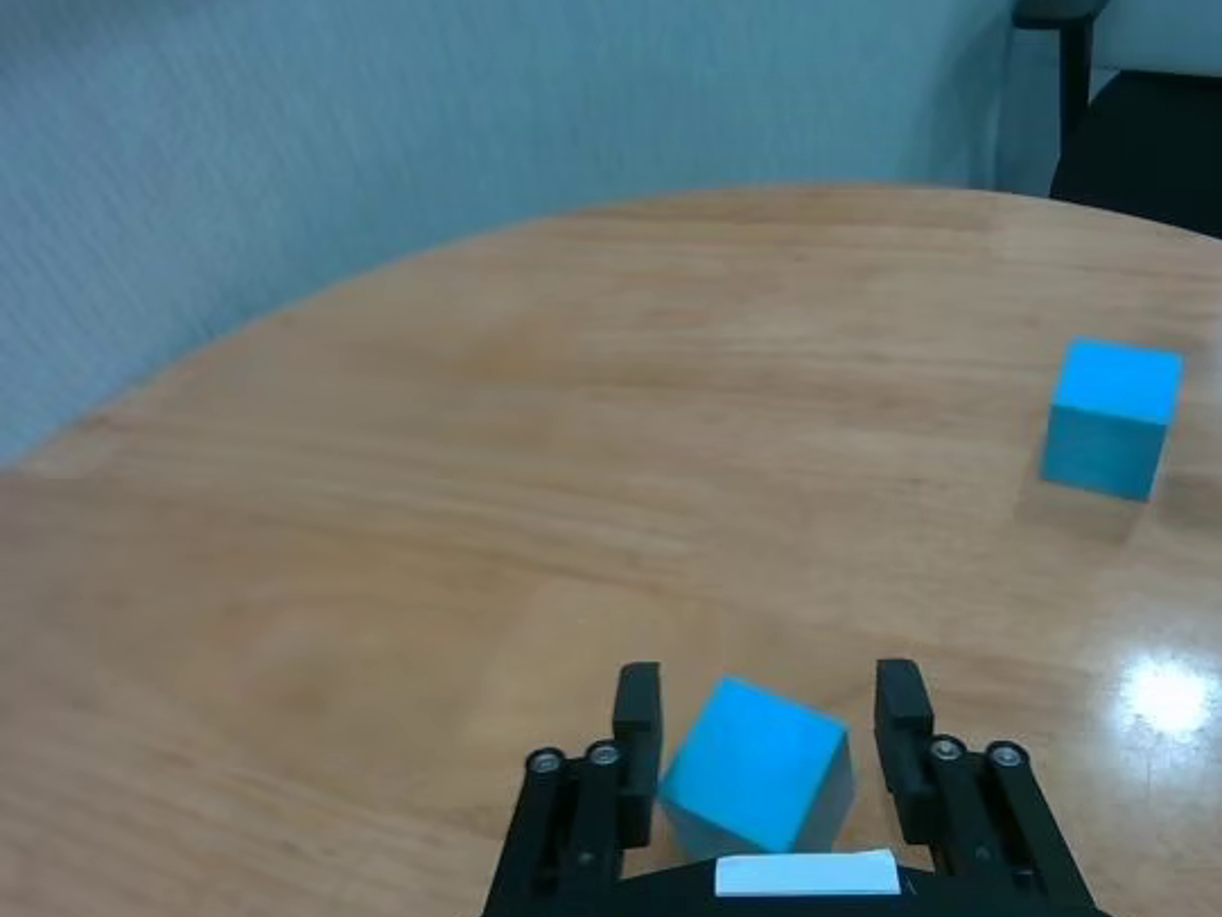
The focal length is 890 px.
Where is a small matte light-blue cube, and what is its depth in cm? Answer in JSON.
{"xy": [1112, 414], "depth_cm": 23.4}
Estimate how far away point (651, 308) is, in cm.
35.4
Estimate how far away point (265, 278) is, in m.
0.412
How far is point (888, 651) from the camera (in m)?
0.228
